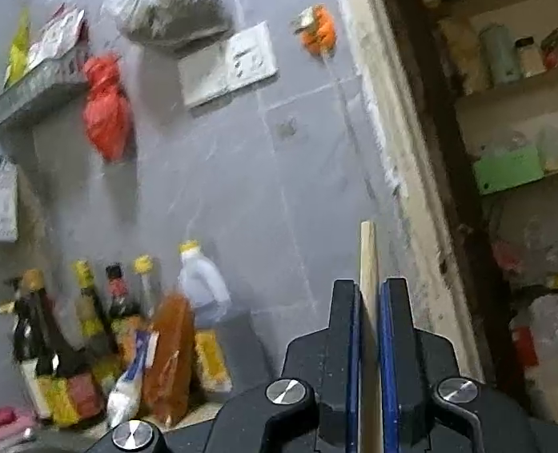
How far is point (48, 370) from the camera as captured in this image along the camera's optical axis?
71.8cm

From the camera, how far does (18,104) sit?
858 mm

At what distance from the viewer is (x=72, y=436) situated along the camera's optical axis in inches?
27.42

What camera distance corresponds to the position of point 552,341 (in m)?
1.361

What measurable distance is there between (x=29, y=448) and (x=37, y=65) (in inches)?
26.22

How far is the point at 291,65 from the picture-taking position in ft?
2.307

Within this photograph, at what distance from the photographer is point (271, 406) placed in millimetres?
81

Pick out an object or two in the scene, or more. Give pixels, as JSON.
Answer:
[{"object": "upright wooden chopstick", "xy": [369, 262]}]

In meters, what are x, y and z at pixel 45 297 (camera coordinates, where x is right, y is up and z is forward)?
(-0.390, -0.124, 0.748)

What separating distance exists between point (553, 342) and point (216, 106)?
4.143 feet

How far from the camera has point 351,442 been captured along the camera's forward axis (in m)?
0.075

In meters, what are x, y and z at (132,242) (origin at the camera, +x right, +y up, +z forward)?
(-0.271, -0.033, 0.883)

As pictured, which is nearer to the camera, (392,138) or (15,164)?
(392,138)

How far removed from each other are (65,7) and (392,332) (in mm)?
1067

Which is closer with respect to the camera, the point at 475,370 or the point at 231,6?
the point at 475,370

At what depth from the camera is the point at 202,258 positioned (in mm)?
741

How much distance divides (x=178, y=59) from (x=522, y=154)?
1315 mm

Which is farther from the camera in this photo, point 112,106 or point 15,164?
point 15,164
